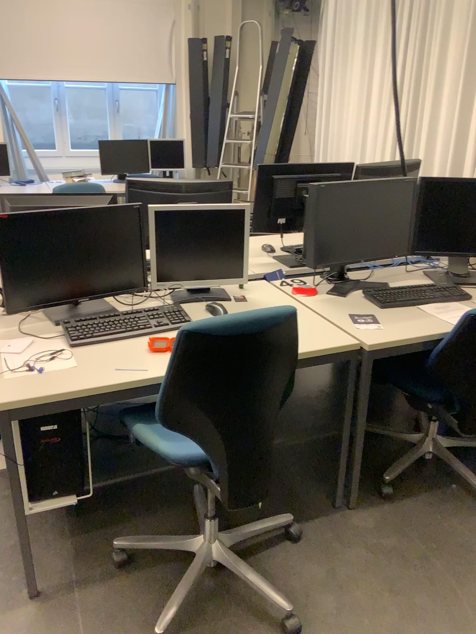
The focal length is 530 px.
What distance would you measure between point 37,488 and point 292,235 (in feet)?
6.09

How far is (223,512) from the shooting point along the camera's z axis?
1.98 m

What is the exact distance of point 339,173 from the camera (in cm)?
286

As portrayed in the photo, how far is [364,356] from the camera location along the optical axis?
1.91 metres

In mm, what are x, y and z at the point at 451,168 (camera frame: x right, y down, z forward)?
(1304, -863, 3215)

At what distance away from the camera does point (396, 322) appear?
206 centimetres

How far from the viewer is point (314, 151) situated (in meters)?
4.68

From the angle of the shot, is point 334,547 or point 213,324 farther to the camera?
point 334,547

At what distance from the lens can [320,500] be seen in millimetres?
2158

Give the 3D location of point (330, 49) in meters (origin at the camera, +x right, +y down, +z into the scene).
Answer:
(0.76, -2.13, 4.31)

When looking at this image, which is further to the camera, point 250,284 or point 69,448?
point 250,284

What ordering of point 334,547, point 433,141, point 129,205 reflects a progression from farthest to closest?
1. point 433,141
2. point 129,205
3. point 334,547

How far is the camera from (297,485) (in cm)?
224

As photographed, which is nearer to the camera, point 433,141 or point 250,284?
point 250,284

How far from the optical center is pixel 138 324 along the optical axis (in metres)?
1.96

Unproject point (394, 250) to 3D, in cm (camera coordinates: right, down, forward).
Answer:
(74, -28, 250)

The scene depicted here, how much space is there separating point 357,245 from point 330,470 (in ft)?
3.33

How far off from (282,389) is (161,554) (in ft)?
2.78

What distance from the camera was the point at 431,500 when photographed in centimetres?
219

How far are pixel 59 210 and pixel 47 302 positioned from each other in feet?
1.14

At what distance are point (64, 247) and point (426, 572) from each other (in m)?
1.74

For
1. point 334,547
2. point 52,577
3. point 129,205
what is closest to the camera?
point 52,577

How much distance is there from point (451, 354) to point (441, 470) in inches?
25.8
